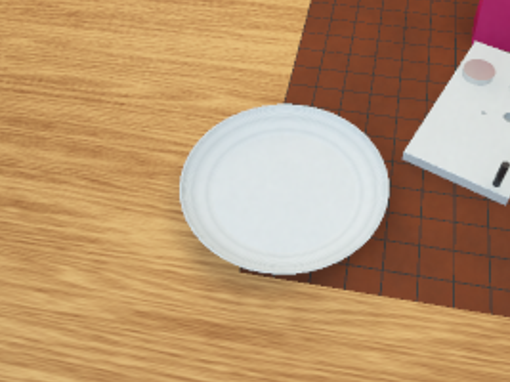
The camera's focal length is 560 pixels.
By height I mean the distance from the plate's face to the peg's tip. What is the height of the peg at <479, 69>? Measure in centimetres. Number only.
0.7
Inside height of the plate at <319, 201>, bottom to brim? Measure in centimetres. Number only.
1.4
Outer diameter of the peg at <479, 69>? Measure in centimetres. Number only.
3.2
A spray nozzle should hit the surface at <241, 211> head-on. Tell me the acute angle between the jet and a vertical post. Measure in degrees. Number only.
0
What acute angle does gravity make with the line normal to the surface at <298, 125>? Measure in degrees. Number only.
23
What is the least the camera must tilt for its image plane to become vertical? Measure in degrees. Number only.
55
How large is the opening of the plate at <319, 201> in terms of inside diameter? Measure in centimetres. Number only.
18.0
